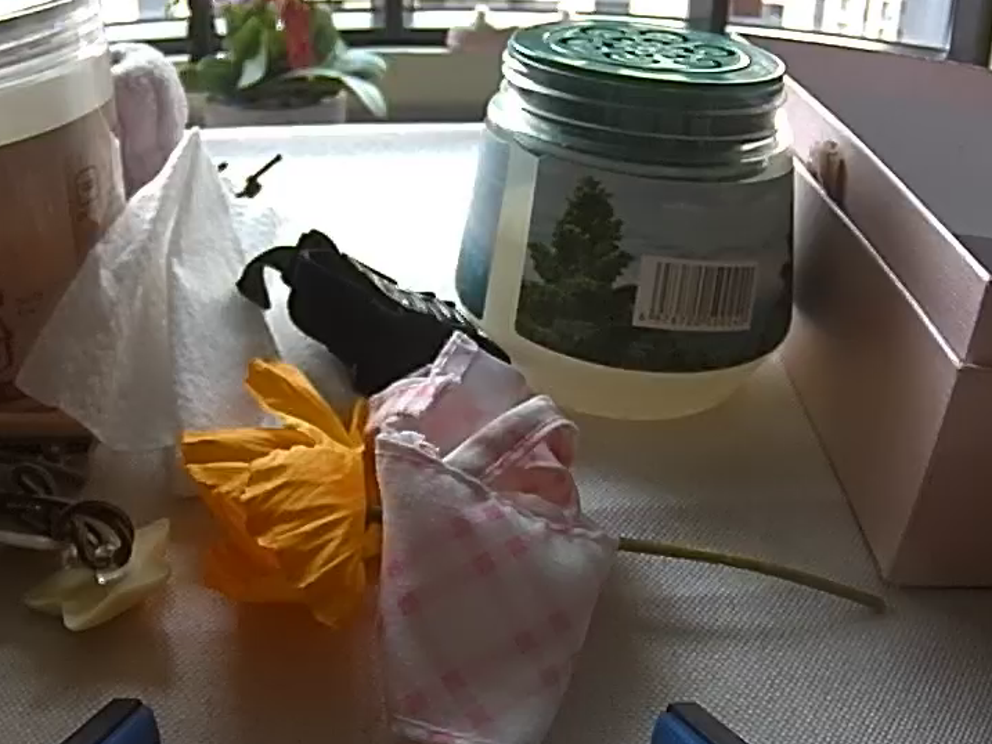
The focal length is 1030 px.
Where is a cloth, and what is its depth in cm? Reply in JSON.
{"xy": [454, 681], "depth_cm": 15.9}
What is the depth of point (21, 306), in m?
0.21
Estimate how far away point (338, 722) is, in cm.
16.3
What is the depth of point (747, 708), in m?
0.17
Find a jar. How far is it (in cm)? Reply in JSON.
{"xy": [623, 256], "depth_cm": 21.3}
